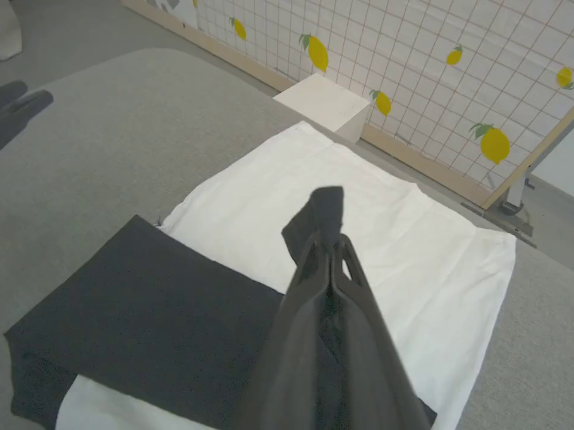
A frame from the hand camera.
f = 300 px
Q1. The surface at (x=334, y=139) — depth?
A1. 480 millimetres

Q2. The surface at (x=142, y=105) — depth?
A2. 454 millimetres

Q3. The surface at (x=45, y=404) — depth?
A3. 224 millimetres

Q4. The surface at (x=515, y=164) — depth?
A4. 721 millimetres

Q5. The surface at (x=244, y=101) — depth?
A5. 489 millimetres

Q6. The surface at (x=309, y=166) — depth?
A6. 397 millimetres

